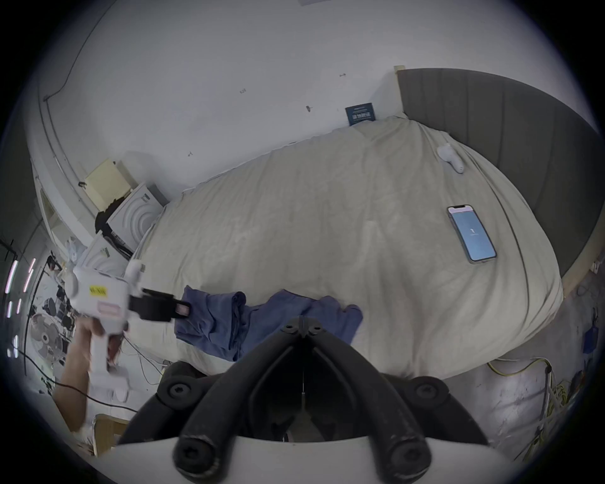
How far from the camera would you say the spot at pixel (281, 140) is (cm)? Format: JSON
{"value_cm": 108.9}

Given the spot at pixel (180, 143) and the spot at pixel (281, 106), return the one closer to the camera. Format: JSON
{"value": "spot at pixel (281, 106)"}

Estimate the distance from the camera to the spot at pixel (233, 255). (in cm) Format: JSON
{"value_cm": 47.4}

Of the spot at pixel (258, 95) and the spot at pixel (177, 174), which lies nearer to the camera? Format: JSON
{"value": "spot at pixel (258, 95)"}

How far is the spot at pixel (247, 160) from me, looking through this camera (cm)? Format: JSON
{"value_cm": 119.9}

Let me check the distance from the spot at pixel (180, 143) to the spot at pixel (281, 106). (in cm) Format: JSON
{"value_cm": 86.0}

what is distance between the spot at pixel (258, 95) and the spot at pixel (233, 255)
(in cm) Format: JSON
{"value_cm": 103.3}

